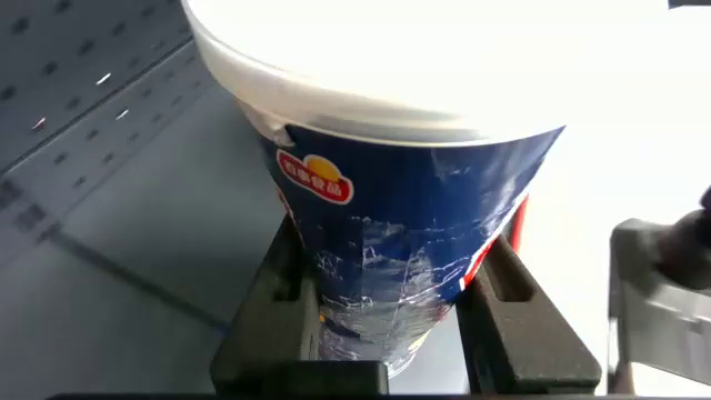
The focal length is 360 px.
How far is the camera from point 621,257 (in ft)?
1.64

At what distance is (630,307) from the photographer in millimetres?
457

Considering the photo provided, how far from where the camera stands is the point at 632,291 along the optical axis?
1.540ft

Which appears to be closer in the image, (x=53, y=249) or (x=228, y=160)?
(x=53, y=249)

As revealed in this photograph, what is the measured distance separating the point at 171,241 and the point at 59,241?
0.07m

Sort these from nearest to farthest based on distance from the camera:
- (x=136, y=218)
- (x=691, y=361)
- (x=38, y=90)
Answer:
1. (x=38, y=90)
2. (x=136, y=218)
3. (x=691, y=361)

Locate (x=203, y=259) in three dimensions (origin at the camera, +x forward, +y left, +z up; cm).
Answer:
(24.6, 10.2, -3.4)

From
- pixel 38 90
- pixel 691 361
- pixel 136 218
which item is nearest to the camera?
pixel 38 90

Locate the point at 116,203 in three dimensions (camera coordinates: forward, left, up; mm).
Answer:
(264, 172, 3)

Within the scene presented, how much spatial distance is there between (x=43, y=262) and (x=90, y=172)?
0.07m

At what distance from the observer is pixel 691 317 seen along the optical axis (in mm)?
451

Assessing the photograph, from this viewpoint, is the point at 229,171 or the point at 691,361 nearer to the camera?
the point at 229,171

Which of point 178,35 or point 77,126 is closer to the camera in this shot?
point 77,126

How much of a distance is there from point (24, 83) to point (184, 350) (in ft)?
0.57

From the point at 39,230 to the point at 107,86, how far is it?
106 mm

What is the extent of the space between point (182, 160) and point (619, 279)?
0.53 m

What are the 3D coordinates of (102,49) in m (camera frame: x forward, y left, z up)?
(0.239, 0.165, 0.104)

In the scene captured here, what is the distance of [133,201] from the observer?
266mm

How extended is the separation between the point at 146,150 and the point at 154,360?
0.17 metres

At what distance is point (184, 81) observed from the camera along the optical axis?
317mm

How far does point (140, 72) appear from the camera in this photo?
274 mm

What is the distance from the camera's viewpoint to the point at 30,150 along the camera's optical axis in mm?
221

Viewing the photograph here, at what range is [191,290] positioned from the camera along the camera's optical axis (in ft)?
0.77
